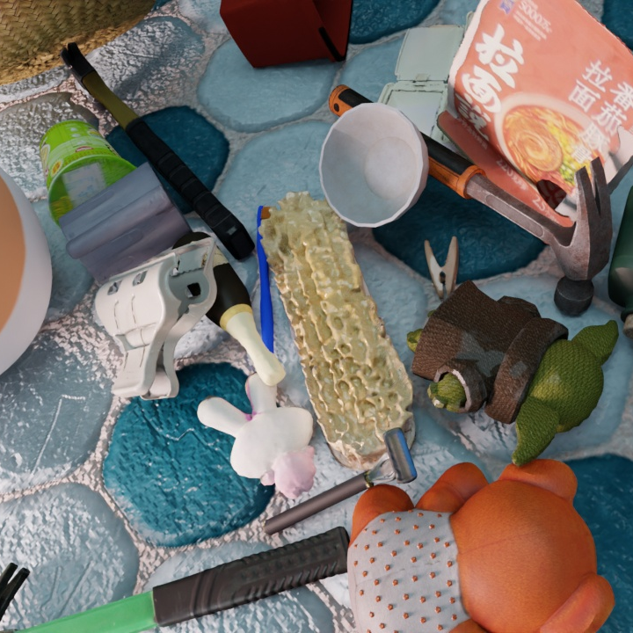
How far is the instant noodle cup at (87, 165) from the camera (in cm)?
84.8
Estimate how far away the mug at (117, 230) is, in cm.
77.7
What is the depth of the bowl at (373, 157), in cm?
71.1
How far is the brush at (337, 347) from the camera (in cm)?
69.9
